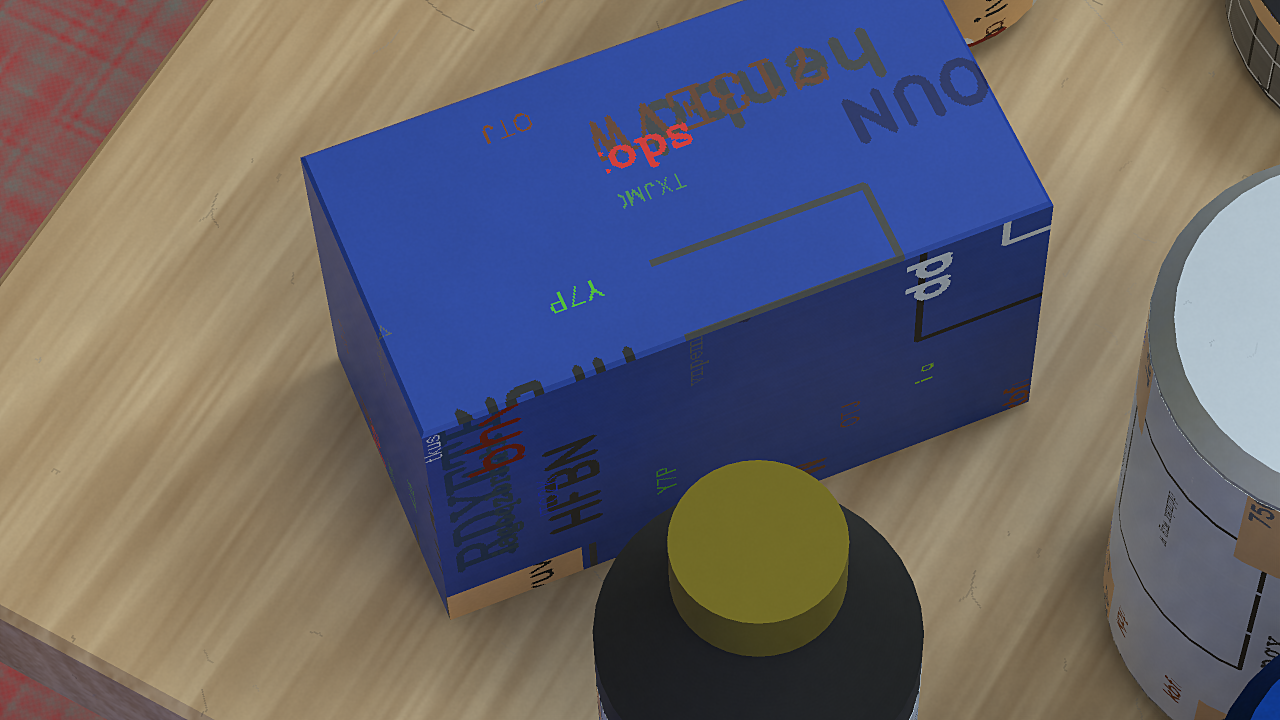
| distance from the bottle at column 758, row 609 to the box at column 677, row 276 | 9.5 cm |
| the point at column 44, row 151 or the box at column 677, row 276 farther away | The point at column 44, row 151 |
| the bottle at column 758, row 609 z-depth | 65.1 cm |
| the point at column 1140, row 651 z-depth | 75.4 cm |
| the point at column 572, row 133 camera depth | 74.1 cm |
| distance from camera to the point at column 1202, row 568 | 70.4 cm |
